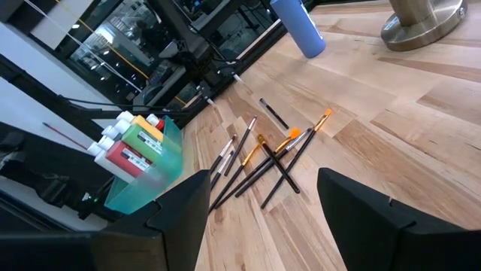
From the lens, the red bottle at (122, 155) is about 504mm away.
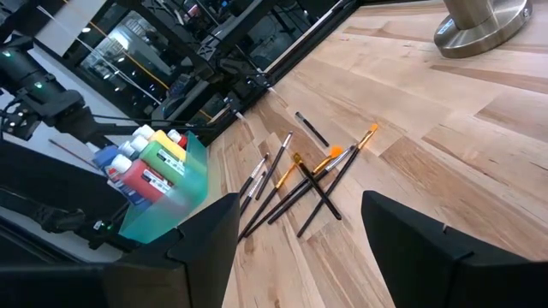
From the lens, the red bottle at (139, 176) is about 504mm away.
